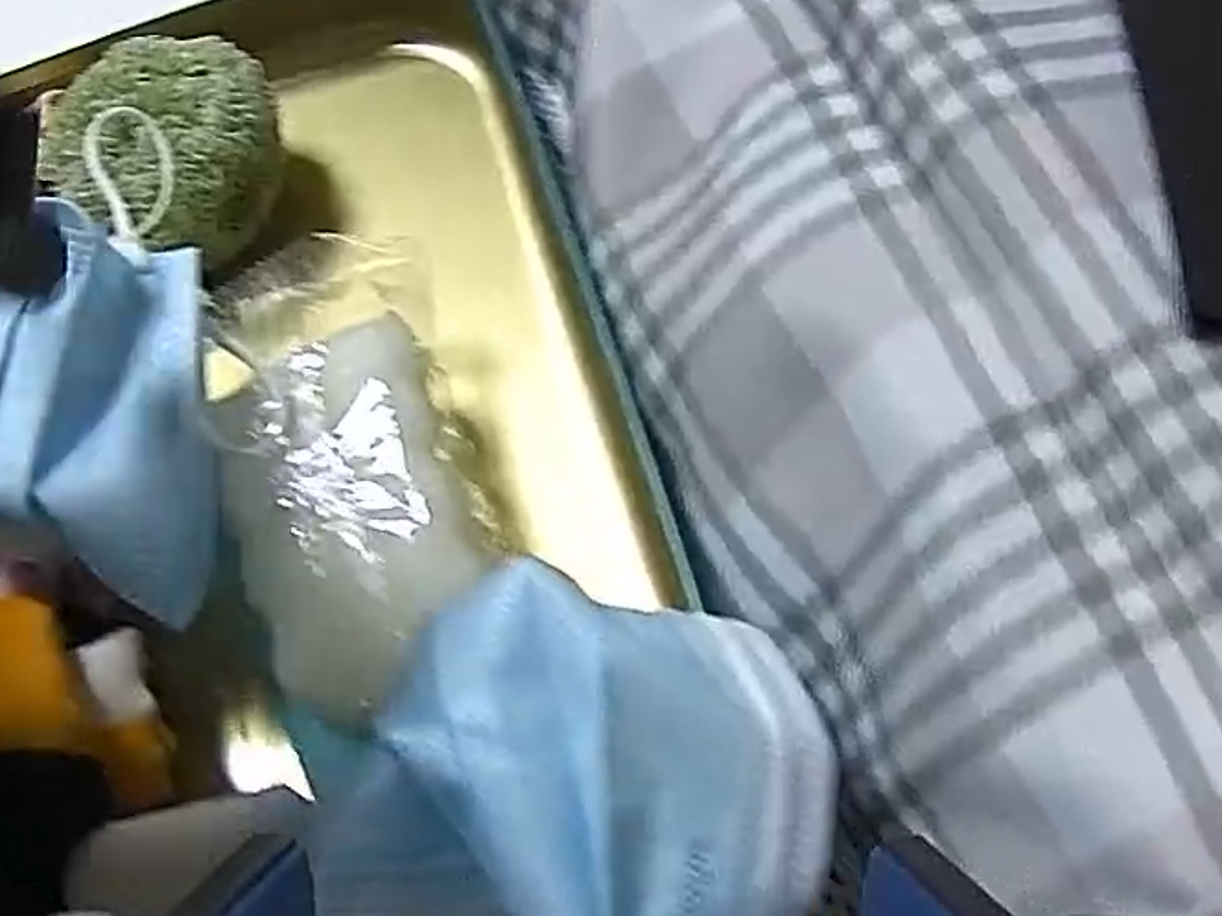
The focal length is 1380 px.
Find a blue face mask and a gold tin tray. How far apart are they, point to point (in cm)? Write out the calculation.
Blue face mask: at (577, 830), depth ≈ 20.1 cm
Gold tin tray: at (413, 140), depth ≈ 34.9 cm
Offset in the image plane ≈ 15.2 cm
Depth offset = 34.9 - 20.1 = 14.8 cm
Distance = √(offset in the image plane² + depth offset²) = √(15.2² + 14.8²) = 21.2 cm
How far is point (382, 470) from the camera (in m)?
0.268
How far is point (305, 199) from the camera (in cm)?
34.6
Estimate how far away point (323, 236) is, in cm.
33.5
